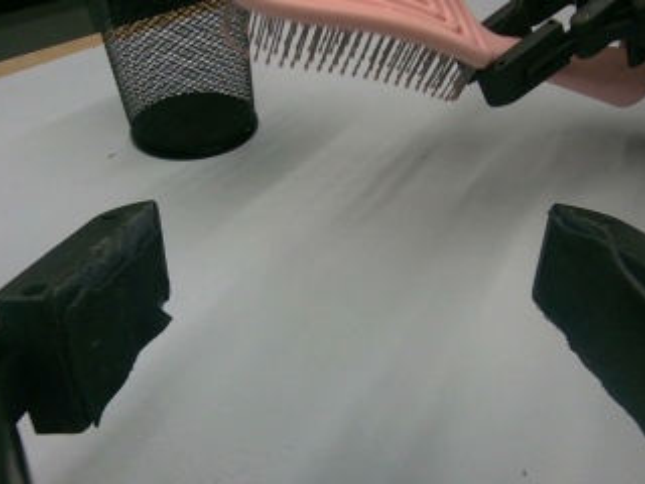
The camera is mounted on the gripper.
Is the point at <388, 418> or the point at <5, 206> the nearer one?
The point at <388, 418>
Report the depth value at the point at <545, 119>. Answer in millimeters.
305 mm
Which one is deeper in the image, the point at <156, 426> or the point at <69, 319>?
The point at <156, 426>
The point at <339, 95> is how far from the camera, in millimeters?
331 mm
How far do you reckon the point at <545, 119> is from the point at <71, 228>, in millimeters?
305 mm
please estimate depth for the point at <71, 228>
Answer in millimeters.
212 mm
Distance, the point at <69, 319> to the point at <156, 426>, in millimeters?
89 mm
